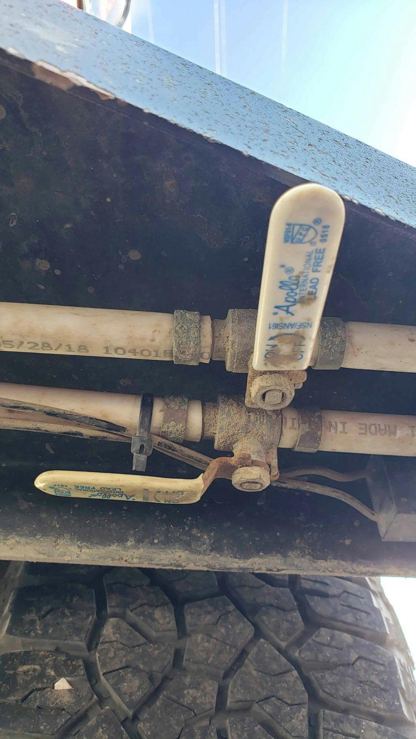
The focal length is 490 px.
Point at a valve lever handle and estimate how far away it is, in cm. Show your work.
Pixel: (297, 275)
Edge pixels: (276, 369), (315, 184)
Size in pixels = sqrt((315 - 276)**2 + (369 - 184)**2) = 189 px
Physical size ~ 6.4 cm
Distance from the camera = focal length * physical size / size in pixels = 490 * 6.4 / 189 = 16.6 cm
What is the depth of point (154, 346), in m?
0.233
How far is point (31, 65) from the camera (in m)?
0.184
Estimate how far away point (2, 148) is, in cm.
23.5
